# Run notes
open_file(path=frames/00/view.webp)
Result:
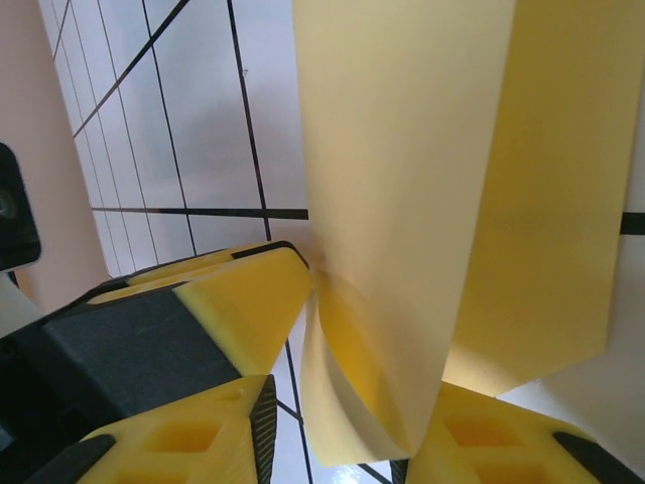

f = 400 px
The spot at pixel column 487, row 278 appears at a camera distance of 94mm.
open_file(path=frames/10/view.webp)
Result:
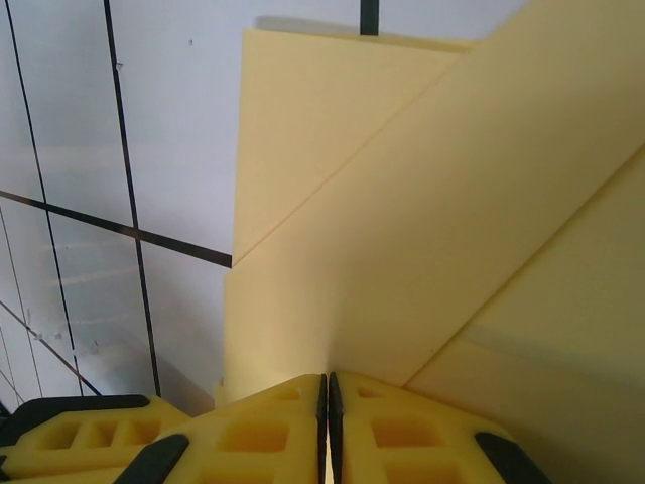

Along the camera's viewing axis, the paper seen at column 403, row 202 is 73mm out.
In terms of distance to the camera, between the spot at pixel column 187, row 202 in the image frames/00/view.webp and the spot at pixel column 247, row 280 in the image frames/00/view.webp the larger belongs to the spot at pixel column 187, row 202 in the image frames/00/view.webp.
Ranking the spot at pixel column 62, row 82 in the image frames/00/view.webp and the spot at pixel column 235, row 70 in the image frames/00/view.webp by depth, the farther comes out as the spot at pixel column 62, row 82 in the image frames/00/view.webp.
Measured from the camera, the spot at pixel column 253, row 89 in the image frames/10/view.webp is 91mm away.
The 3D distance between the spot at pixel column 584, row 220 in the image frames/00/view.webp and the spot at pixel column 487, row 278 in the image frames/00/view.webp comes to 25mm.
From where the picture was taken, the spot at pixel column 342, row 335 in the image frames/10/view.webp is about 89mm away.
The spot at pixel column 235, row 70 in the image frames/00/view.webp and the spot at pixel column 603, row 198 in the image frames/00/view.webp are 141mm apart.
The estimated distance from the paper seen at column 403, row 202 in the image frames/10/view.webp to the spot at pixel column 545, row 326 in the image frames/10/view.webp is 31mm.
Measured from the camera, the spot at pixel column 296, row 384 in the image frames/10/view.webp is 82mm away.
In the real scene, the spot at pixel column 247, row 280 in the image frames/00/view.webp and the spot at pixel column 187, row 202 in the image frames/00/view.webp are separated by 150mm, point to point.
